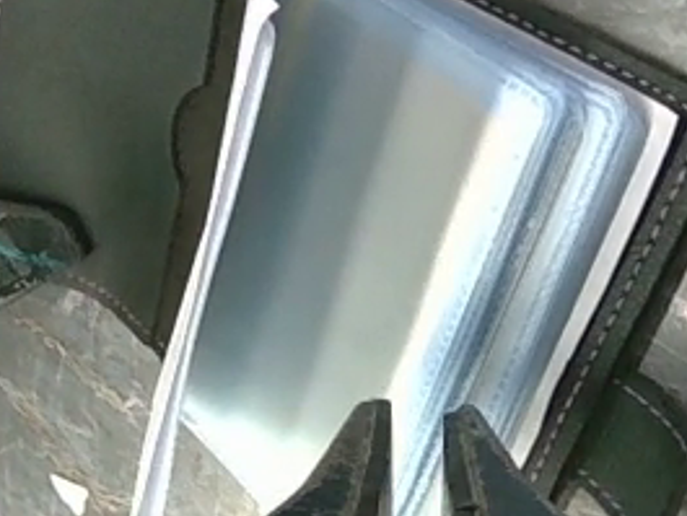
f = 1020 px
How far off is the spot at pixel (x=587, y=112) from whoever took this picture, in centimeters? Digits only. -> 13.5
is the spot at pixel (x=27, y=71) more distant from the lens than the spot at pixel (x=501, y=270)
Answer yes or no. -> Yes
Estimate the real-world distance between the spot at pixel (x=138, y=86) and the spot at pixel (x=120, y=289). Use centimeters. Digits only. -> 4.8
